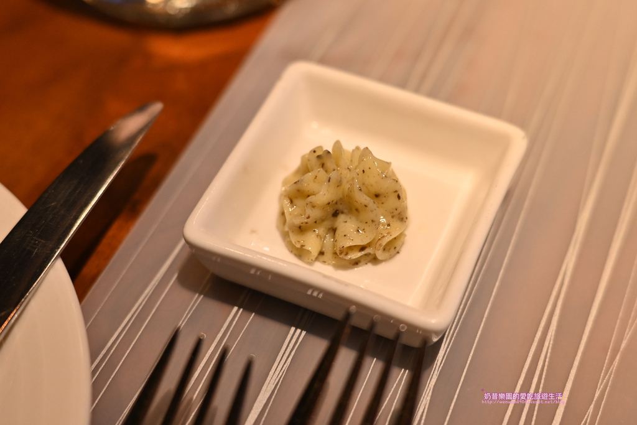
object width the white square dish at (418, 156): 70 millimeters
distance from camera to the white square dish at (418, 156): 216 millimeters
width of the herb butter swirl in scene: 35 millimeters
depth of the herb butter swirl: 195 millimeters
